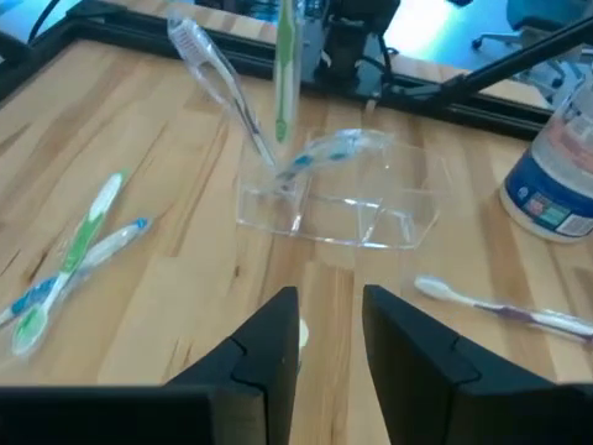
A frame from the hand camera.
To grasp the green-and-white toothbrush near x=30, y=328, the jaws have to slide left.
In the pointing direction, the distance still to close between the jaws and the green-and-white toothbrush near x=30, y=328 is 5 in.
